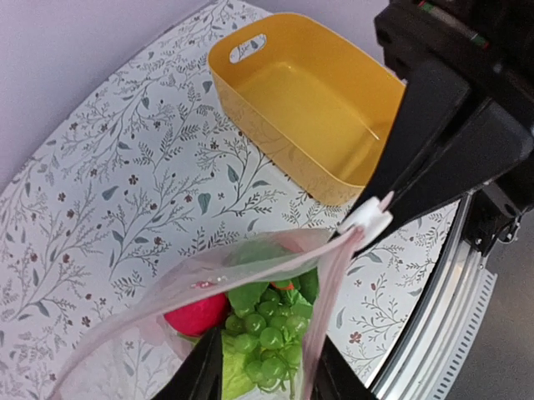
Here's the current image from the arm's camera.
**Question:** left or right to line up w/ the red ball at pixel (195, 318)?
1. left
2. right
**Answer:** 1.

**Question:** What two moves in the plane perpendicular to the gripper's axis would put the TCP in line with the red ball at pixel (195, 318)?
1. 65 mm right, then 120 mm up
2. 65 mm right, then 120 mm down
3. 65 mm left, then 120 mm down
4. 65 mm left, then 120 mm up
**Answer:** 3.

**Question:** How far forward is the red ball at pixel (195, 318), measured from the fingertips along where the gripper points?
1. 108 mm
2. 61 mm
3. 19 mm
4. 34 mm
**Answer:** 1.

